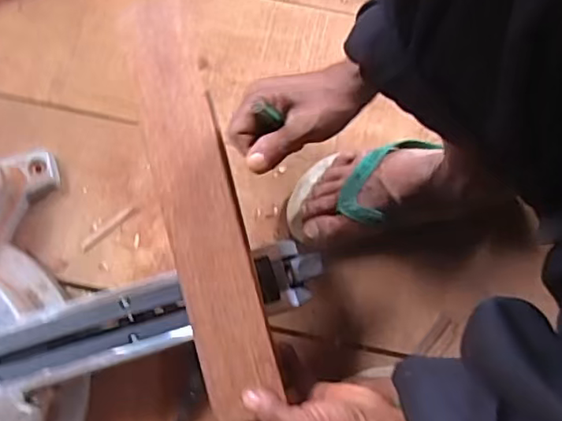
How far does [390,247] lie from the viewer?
0.649 metres

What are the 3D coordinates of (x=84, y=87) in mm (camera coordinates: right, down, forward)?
(-231, -145, 687)

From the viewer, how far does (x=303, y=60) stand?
0.702 metres

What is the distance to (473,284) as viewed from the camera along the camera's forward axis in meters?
0.637

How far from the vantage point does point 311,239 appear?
62.1cm

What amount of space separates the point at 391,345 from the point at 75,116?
0.444 m

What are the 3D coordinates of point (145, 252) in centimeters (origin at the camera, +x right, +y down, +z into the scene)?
(-14.9, 4.7, 64.0)

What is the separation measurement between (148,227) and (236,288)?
17.6 centimetres

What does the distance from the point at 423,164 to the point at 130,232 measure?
0.323 metres

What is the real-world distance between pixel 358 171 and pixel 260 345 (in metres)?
0.214

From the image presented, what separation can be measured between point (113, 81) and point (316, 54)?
0.243 m

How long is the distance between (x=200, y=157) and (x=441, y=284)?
0.988ft

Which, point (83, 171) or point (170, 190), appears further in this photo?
point (83, 171)

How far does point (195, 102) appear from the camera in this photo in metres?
0.534

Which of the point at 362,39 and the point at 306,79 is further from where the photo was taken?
the point at 306,79

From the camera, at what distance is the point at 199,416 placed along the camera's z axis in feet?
1.960

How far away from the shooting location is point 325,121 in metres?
0.483

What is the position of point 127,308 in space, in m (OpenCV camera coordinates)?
(-0.146, 0.094, 0.554)

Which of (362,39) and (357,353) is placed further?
(357,353)

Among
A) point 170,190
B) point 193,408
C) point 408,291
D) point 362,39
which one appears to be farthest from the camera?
point 408,291

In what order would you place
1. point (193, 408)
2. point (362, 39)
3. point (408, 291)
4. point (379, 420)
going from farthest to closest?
point (408, 291) > point (193, 408) > point (379, 420) > point (362, 39)

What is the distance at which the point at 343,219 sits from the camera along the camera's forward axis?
2.007ft

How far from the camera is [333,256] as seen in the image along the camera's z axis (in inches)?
25.28
